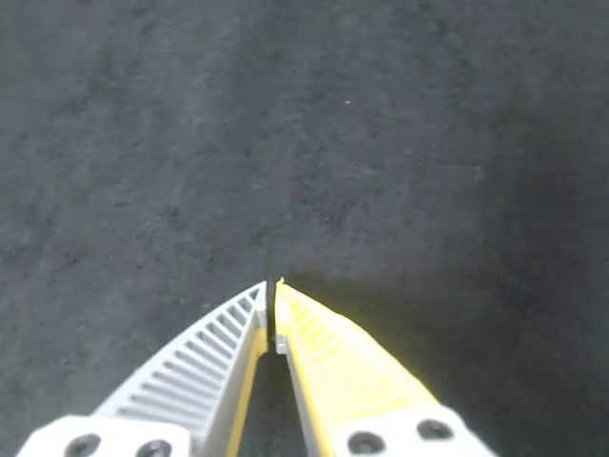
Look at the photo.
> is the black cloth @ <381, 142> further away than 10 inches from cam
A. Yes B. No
B.
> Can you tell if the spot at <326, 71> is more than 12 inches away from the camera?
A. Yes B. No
B.
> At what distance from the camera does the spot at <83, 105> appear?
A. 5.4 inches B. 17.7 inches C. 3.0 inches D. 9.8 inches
A.
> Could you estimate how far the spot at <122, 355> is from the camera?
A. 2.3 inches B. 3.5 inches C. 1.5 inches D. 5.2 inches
D.
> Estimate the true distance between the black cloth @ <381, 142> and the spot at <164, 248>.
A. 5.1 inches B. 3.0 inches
B.
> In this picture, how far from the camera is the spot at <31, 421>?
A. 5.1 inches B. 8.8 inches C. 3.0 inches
A.
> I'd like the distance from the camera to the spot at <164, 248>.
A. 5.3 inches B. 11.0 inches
A.
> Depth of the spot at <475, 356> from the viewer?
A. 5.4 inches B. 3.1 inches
A.
